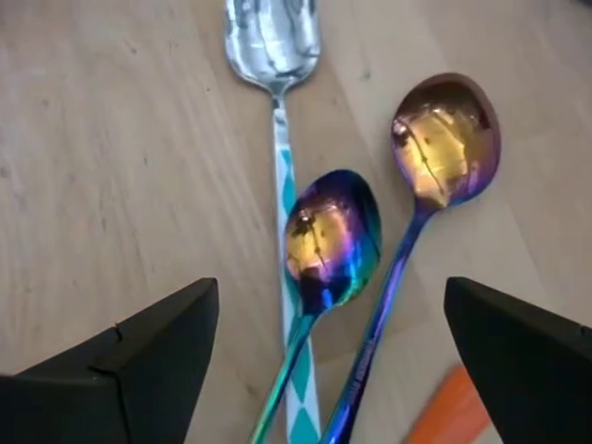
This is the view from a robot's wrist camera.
To aim at the iridescent spoon at [444, 125], where should the TCP go, across and up or down?
Right by 4.5 centimetres, up by 3.8 centimetres

camera to the iridescent spoon at [444, 125] distance pls
Approximately 14.5 centimetres

